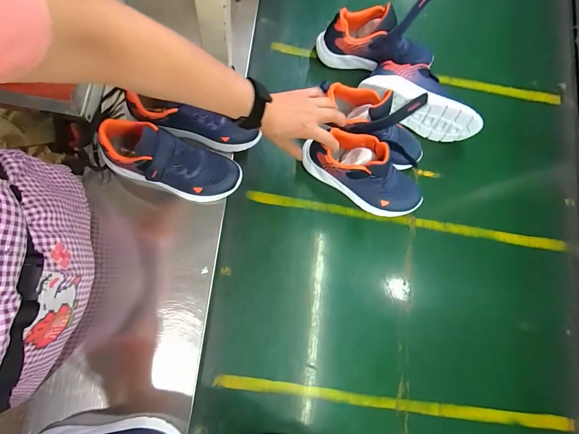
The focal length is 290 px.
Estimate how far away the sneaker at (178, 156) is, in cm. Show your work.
Edge pixels: (97, 133), (236, 190)
Real size across the view: about 26.2 cm
Size in the image = sqrt((236 - 97)^2 + (190 - 133)^2) = 150 px
Depth = focal length * real size / size in the image = 290 * 26.2 / 150 = 50.7 cm
